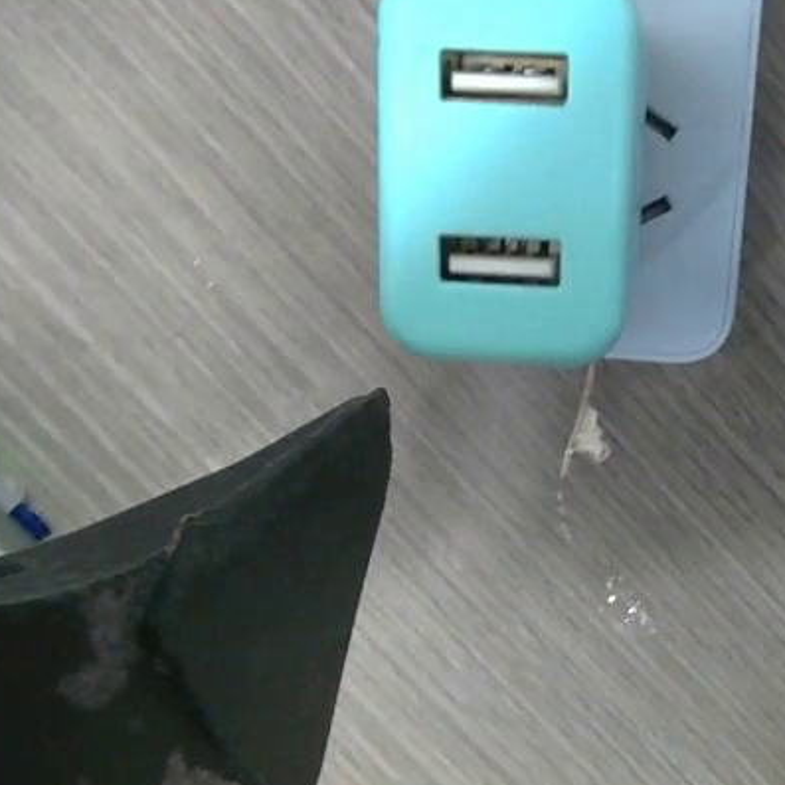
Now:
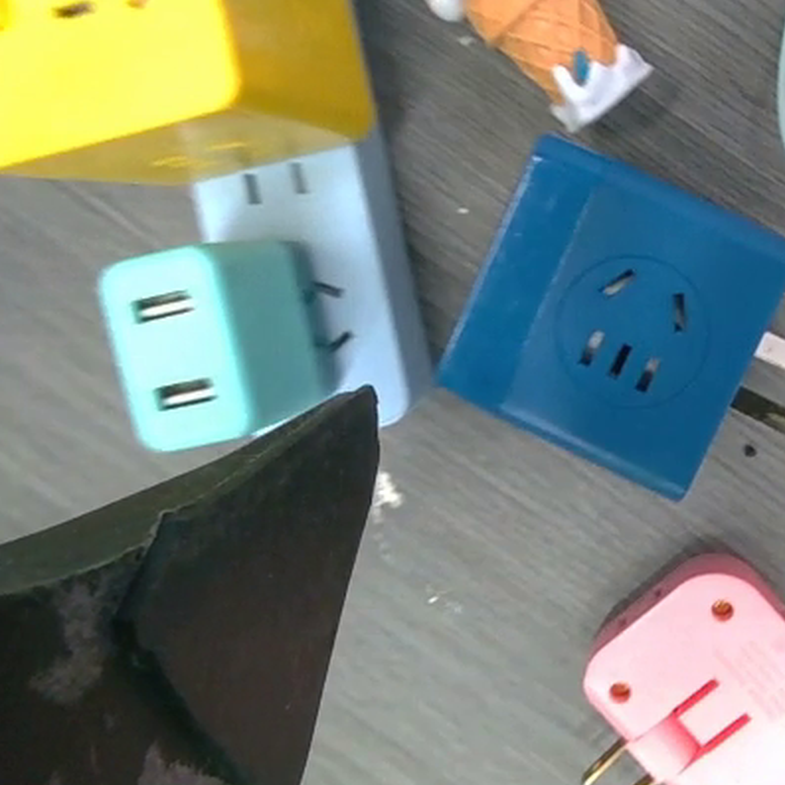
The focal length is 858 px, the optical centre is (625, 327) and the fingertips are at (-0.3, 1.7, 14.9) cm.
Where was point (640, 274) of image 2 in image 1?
out of view
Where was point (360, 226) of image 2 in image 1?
[740, 32]
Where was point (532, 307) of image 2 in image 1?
out of view
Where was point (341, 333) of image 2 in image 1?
[657, 197]
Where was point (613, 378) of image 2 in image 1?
out of view
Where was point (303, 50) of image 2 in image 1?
out of view
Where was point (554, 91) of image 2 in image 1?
out of view
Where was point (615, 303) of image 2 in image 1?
out of view
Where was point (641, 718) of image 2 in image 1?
out of view
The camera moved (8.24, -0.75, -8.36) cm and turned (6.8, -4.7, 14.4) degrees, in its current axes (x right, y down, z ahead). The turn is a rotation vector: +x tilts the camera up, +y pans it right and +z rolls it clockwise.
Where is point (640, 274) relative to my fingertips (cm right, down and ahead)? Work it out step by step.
Match in image 1: out of view, so can't triangulate
Depth by eye ~ 17.2 cm
Right of the camera = (x - centre x) * depth / focal length = (640 - 625) * 17.2 / 858 = 0.3 cm
Down from the camera = (y - centre y) * depth / focal length = (274 - 327) * 17.2 / 858 = -1.1 cm
From the fingertips = (right, down, depth) - fingertips = (0.3, -1.1, 17.2) - (-0.3, 1.7, 14.9) = (0.6, -2.8, 2.3) cm
Between the fingers? no
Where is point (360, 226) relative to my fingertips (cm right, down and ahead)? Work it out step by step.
Match in image 1: (740, 32)
Lens distortion: small
Corrected for the turn = (740, 32) rotated by (-6.8, 4.7, -14.4) degrees = (744, 111)
Shift in x = 744 - 360 = 384 px
Pixels from centre = 744 - 625 = 119 px
Depth = (focal length * move right - pixels from centre * move ahead) / shift = (858 * 8.24 - 119 * (-8.36)) / 384 = (7069.92 - (-994.84)) / 384 = 8064.76 / 384 = 21.0 cm
Right of the camera = (x - centre x) * depth / focal length = (360 - 625) * 21.0 / 858 = -6.5 cm
Down from the camera = (y - centre y) * depth / focal length = (226 - 327) * 21.0 / 858 = -2.5 cm
From the fingertips = (right, down, depth) - fingertips = (-6.5, -2.5, 21.0) - (-0.3, 1.7, 14.9) = (-6.2, -4.2, 6.1) cm
Between the fingers? no
